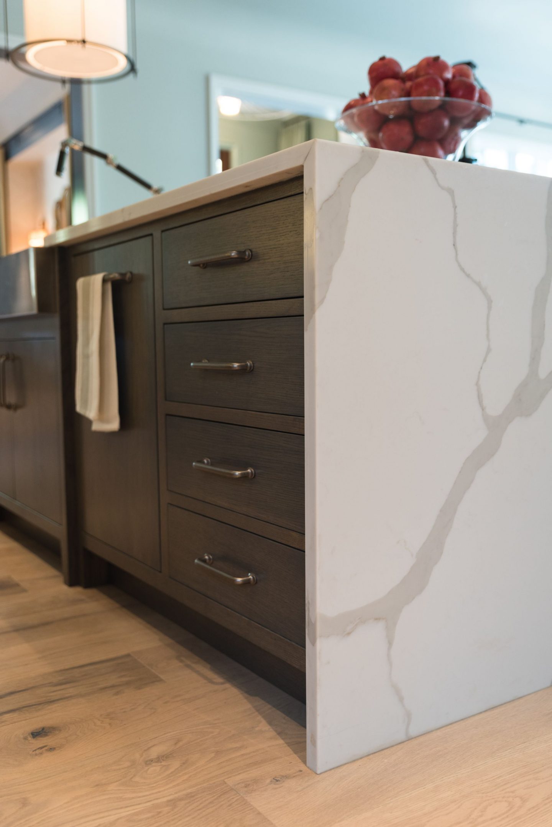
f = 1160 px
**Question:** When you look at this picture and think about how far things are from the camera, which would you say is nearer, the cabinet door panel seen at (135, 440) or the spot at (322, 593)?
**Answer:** spot at (322, 593)

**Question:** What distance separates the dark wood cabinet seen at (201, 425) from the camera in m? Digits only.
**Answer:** 2.33

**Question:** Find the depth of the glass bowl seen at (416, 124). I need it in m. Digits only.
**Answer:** 2.36

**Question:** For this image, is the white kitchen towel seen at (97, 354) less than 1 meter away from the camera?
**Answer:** No

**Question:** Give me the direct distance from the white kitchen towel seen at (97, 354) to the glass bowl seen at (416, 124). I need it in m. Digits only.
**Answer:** 0.87

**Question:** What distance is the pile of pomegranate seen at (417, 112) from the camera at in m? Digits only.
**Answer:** 2.36

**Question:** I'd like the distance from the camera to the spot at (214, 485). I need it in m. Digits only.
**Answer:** 2.29

